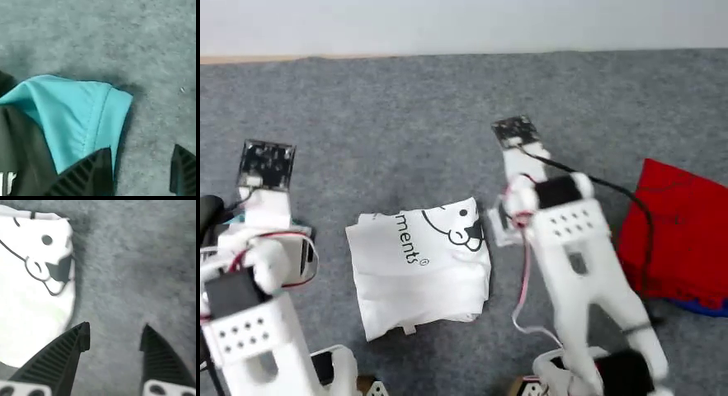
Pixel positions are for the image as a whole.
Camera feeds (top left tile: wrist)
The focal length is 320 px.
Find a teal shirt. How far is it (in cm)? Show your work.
Location: (74, 116)
Edges: (54, 162), (66, 79)
Size in pixels = sqrt((66 - 54)^2 + (162 - 79)^2) = 84 px
True size: about 5.9 cm
Distance = focal length * true size / size in pixels = 320 * 5.9 / 84 = 22.5 cm
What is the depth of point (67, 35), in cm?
28.6
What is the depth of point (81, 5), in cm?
28.8
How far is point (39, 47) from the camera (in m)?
0.290
